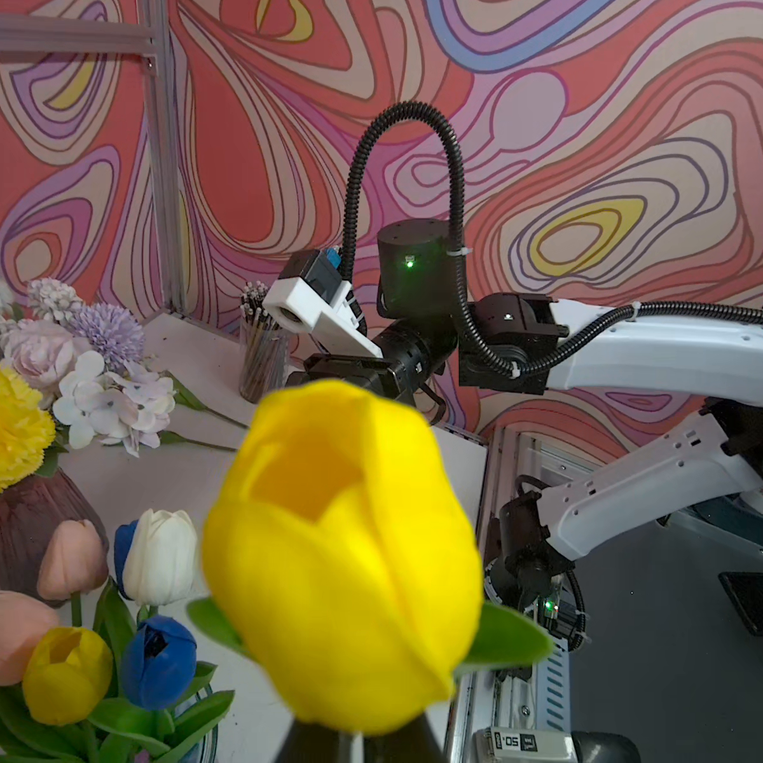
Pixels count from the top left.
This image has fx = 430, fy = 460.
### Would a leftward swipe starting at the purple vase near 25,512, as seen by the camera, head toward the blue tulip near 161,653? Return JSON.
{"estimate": "no"}

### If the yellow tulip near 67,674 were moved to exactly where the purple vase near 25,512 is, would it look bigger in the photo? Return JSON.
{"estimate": "no"}

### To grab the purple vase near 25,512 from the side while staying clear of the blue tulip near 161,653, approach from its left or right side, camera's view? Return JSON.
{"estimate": "left"}

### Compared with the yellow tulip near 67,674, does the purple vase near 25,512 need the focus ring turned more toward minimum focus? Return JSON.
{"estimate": "no"}

